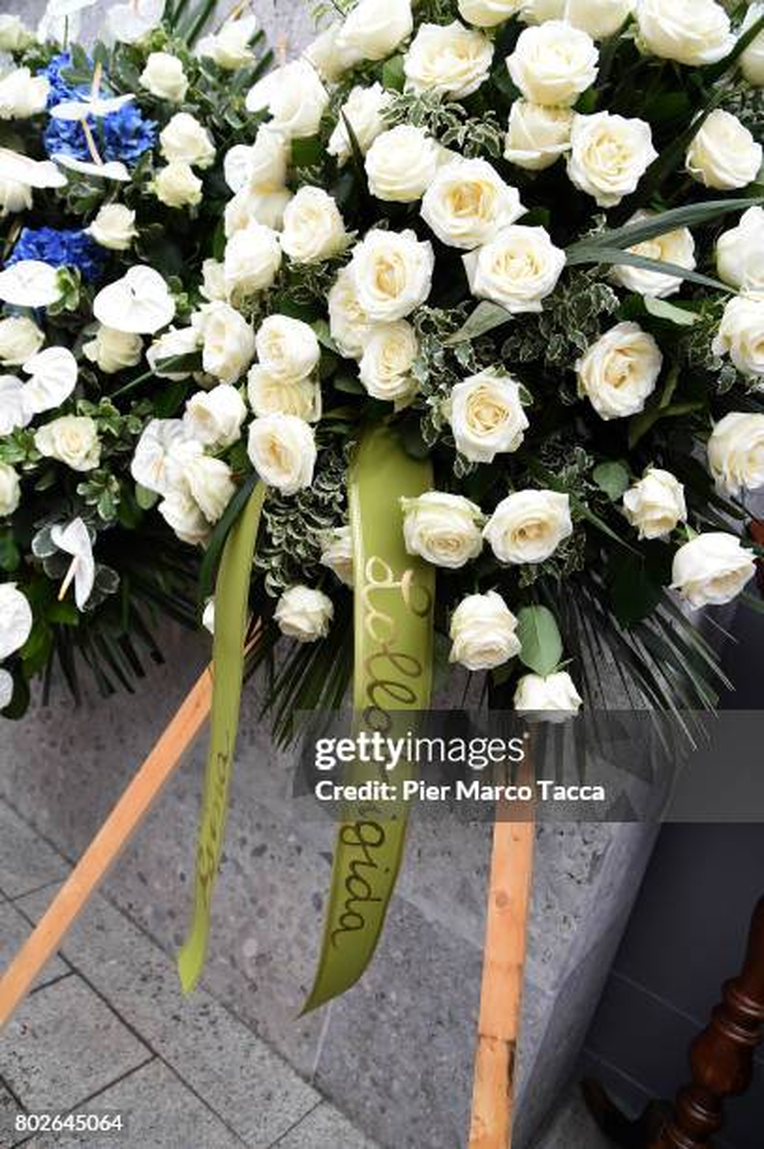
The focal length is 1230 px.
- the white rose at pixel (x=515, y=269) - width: 0.073 m
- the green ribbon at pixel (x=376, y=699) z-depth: 0.984 m
